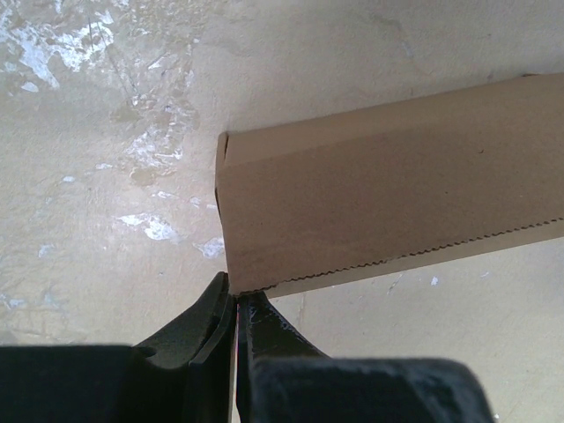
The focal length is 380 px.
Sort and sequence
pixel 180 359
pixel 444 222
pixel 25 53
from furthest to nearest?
pixel 25 53
pixel 444 222
pixel 180 359

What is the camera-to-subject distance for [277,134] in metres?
0.204

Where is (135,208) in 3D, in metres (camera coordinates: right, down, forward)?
(-0.090, -0.002, 0.226)

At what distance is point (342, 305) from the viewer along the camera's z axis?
0.273 m

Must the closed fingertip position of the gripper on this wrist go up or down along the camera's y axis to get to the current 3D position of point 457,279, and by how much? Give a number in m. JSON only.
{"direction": "down", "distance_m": 0.022}

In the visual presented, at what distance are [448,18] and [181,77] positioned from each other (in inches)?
5.81

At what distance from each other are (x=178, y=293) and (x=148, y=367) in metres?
0.225

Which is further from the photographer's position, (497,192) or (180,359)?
(497,192)

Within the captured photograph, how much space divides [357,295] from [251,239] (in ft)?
0.539

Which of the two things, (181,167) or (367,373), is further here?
(181,167)

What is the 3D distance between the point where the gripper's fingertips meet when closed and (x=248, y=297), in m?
0.038

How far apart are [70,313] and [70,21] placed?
0.182 m

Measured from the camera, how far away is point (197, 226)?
23.6 cm

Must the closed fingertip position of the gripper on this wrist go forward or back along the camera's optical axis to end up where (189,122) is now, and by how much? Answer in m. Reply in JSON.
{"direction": "forward", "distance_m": 0.064}

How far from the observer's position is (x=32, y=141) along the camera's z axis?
0.668ft

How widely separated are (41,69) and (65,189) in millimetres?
67

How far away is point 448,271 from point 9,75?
0.974 feet

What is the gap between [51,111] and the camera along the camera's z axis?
199mm

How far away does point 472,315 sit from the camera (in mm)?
291

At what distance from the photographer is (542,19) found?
0.708 feet

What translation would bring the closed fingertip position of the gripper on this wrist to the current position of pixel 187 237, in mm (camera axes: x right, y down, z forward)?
(-43, -10, 91)

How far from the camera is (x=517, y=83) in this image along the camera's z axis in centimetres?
21.3

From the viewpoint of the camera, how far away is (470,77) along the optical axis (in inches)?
8.77

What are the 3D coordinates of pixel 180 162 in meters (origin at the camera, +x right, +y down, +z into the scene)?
(-0.060, -0.029, 0.219)

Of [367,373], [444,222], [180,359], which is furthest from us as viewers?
[444,222]

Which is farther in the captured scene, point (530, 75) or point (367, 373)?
point (530, 75)

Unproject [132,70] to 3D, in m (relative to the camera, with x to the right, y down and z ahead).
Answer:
(-0.080, -0.075, 0.197)
